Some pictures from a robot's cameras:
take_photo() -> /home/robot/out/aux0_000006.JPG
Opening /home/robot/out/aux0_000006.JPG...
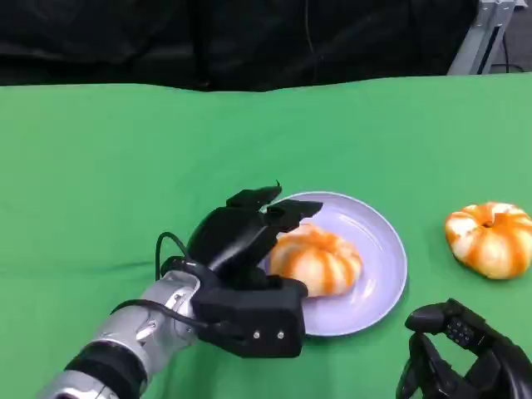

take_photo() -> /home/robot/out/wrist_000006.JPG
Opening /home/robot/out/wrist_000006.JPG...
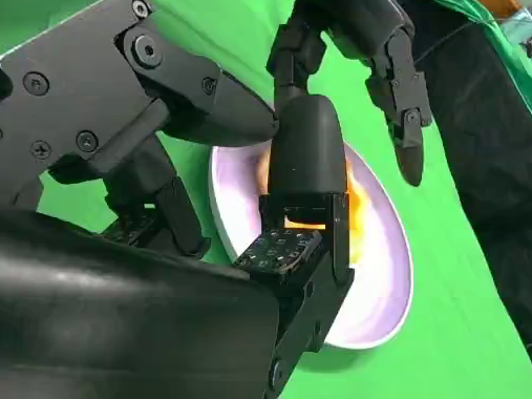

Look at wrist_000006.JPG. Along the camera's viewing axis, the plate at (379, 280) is 0.311 m out.
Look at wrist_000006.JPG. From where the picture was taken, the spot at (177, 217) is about 0.123 m away.
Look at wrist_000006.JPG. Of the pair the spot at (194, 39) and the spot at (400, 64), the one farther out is the spot at (194, 39).
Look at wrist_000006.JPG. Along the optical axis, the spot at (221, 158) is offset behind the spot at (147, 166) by 0.145 m.
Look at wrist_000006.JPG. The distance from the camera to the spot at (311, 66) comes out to 0.269 m.
